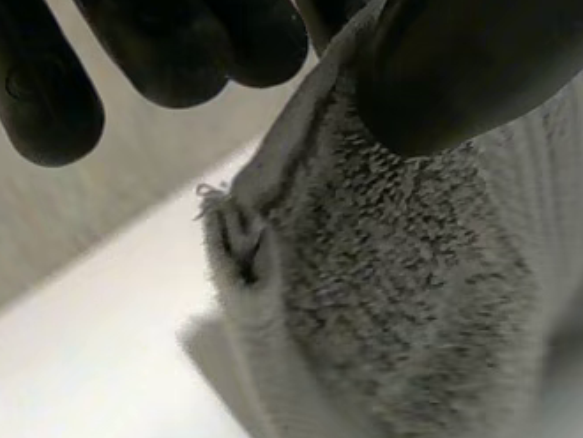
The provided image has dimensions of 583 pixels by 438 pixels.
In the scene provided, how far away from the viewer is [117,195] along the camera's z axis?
676mm

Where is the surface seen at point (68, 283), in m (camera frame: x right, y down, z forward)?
(-0.204, 0.058, 0.632)

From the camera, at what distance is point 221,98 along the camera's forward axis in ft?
2.286

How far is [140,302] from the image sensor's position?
1.723 ft

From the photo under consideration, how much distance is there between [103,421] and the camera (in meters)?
0.414

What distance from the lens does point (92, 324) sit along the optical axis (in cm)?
53.2

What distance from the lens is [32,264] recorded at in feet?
2.161

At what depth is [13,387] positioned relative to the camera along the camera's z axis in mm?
507

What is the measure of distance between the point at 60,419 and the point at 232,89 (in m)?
0.376

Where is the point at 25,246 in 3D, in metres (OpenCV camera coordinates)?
(-0.253, 0.026, 0.653)

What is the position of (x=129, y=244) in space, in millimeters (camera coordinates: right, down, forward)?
(-150, 23, 640)

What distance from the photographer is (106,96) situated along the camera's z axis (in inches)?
25.54

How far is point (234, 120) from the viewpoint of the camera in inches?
27.77

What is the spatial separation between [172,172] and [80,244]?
4.48 inches

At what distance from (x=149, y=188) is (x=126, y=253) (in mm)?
86
